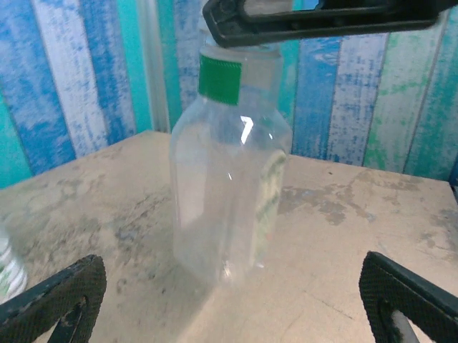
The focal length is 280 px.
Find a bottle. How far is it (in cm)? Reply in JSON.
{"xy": [231, 141], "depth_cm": 14.1}
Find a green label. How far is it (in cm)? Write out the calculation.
Position in the image: (220, 76)
Edge pixels: (216, 101), (221, 60)
Span in pixels = √((221 - 216)² + (101 - 60)²) = 41 px
Physical span ≈ 1.9 cm
Distance = focal length · physical span / span in pixels = 280 · 1.9 / 41 = 13.0 cm
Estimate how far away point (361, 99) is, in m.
0.566
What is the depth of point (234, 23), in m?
0.107
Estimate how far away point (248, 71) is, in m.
0.133
